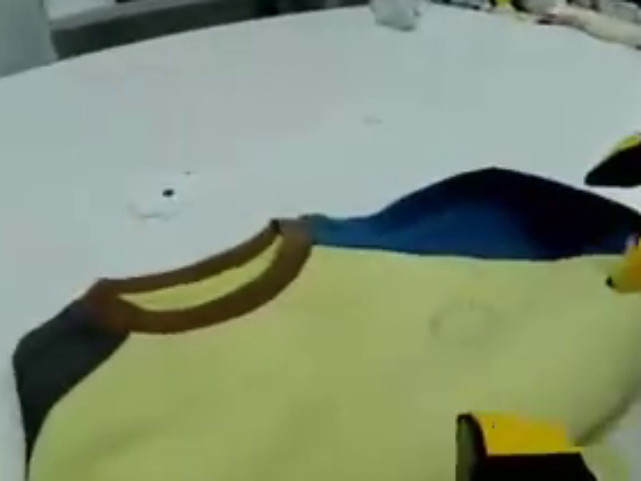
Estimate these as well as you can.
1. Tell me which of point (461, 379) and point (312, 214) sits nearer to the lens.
point (461, 379)
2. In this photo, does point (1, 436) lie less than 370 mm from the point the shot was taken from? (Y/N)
Y
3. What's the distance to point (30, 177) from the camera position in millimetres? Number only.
380
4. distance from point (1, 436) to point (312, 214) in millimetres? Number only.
242
